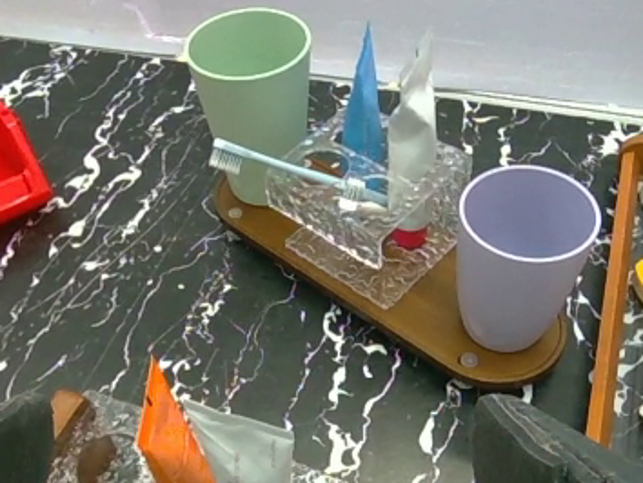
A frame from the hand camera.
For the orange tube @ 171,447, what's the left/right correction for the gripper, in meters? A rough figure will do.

0.05 meters to the left

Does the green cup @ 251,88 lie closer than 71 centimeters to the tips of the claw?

yes

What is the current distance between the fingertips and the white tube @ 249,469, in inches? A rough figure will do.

7 inches

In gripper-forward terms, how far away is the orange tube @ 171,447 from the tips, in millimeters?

85 millimeters

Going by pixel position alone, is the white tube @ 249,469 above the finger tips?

no

